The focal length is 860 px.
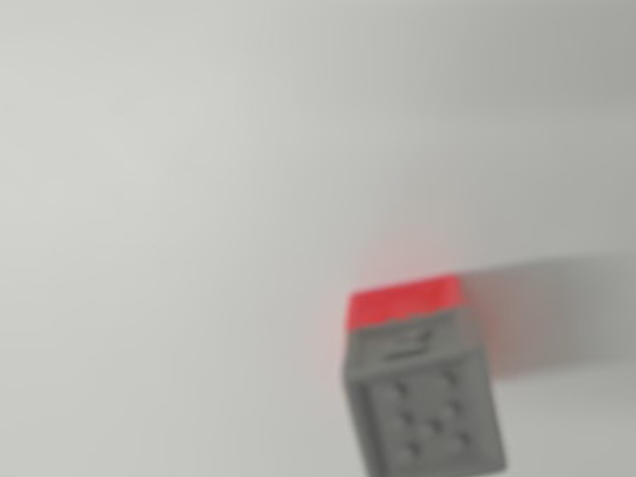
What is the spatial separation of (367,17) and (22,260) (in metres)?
0.201

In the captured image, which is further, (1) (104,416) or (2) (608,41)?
(1) (104,416)

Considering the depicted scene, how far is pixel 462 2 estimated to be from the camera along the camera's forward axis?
39.2 cm

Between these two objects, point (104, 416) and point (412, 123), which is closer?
point (412, 123)

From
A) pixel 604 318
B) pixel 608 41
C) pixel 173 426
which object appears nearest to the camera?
pixel 608 41

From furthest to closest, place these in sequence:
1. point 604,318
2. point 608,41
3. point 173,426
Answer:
1. point 173,426
2. point 604,318
3. point 608,41

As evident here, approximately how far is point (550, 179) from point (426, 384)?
137 mm

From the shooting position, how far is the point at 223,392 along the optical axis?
44.0 cm

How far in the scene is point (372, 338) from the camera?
0.355 metres

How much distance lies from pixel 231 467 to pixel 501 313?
0.161 metres

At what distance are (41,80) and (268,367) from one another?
17.0 centimetres

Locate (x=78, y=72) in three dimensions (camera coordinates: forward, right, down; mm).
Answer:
(413, -108, -75)

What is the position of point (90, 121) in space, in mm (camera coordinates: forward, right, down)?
(417, -104, -53)

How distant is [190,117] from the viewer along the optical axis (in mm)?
413

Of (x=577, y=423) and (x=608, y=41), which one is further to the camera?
(x=577, y=423)

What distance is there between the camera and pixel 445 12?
0.394 meters

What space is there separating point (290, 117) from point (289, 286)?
81 millimetres

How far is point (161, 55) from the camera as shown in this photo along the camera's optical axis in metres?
0.408

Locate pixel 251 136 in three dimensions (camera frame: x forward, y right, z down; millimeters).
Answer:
(413, -30, -47)

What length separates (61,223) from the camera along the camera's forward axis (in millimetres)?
429

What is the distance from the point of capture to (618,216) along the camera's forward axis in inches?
15.96

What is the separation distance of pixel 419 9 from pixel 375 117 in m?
0.052

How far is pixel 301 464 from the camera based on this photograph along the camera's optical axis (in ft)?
1.458
